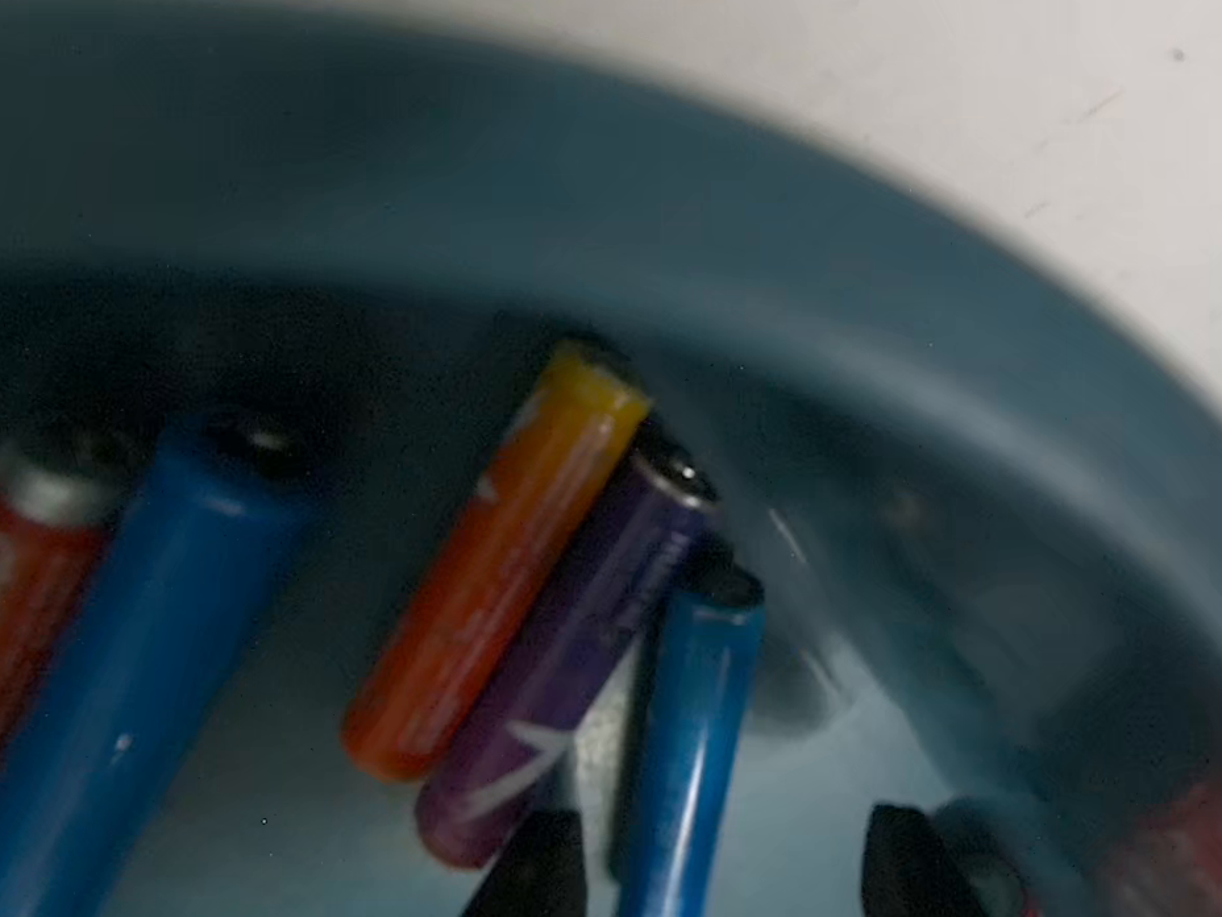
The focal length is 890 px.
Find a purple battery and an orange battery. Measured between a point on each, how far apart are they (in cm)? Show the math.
Purple battery: at (562, 680), depth ≈ 8.8 cm
Orange battery: at (493, 584), depth ≈ 8.4 cm
Gap in the image plane ≈ 1.1 cm
Depth gap = 8.8 - 8.4 = 0.4 cm
Distance = √(gap in the image plane² + depth gap²) = √(1.1² + 0.4²) = 1.2 cm
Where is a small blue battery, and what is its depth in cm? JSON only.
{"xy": [691, 776], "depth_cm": 9.4}
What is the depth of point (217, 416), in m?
0.08
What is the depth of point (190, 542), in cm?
7.5
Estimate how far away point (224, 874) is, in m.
0.10
